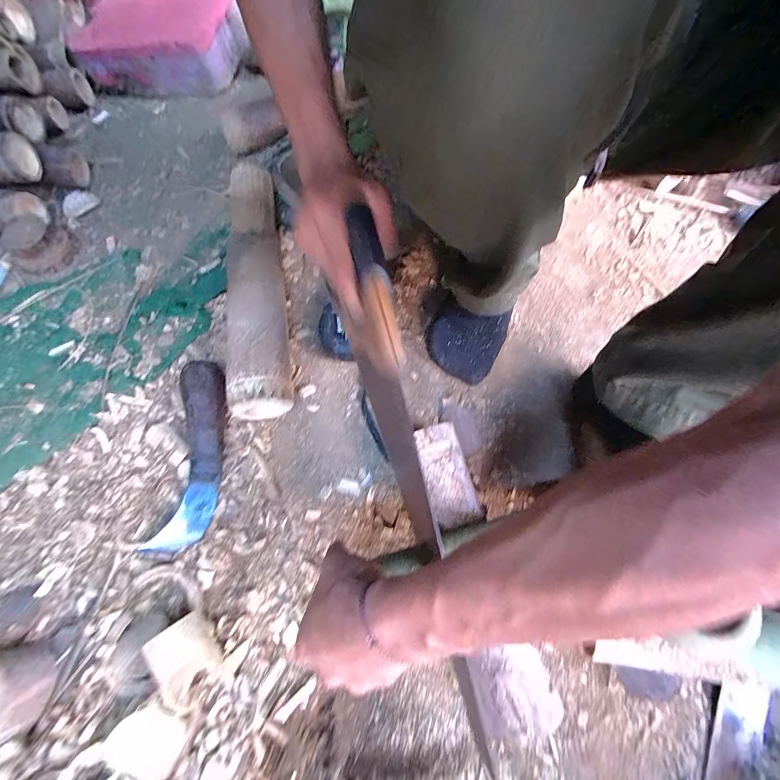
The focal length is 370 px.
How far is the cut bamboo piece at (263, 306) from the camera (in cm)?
50.1
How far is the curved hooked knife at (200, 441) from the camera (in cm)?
44.8
